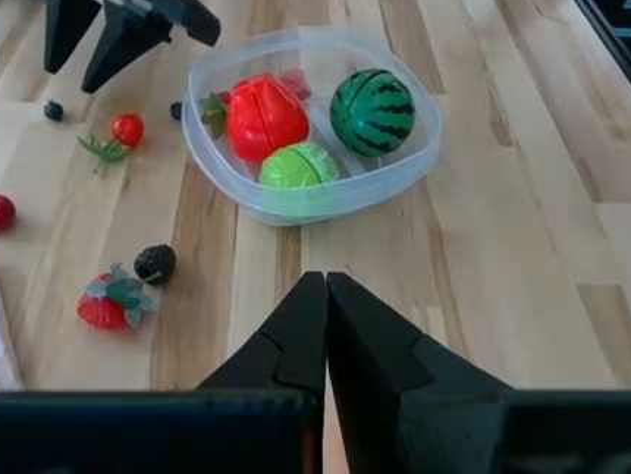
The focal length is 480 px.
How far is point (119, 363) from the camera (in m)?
0.27
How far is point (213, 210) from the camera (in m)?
0.34
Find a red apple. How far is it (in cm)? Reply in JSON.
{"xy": [264, 115], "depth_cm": 32.8}
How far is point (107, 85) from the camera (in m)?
0.42
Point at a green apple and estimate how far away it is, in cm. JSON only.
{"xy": [298, 169], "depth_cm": 30.1}
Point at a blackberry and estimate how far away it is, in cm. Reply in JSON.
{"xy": [154, 261], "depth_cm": 29.4}
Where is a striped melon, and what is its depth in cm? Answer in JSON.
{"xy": [373, 110], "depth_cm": 31.9}
